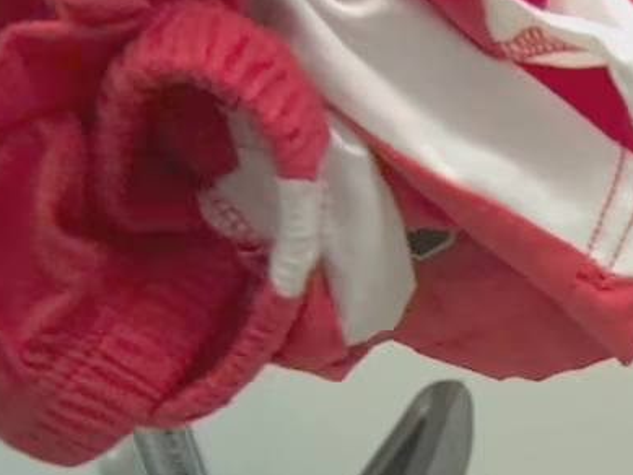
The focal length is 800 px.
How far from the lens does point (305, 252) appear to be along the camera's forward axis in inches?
5.80

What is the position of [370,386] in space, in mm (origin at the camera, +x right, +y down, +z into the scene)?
(53, 155, 855)

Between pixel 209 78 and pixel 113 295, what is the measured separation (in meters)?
0.04

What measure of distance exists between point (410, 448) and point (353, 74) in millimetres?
77

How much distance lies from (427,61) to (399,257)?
37 millimetres

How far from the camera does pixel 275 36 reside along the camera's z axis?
0.14 m

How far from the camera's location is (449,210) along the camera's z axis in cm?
15.3

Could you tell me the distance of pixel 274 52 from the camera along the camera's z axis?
0.14 meters

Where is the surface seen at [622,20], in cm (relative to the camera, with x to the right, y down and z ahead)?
(5.7, -4.3, 15.1)

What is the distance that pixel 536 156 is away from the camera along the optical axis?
154mm

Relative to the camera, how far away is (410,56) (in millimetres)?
152

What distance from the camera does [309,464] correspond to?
0.94 meters

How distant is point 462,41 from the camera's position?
0.500 ft

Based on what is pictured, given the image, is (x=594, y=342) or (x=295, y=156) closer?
(x=295, y=156)

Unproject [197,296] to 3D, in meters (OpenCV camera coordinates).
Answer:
(-0.021, 0.012, 0.163)

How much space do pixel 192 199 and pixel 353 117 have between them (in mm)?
33

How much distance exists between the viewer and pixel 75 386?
157 mm

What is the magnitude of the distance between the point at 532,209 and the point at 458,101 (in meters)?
0.02

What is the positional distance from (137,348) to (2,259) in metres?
0.03
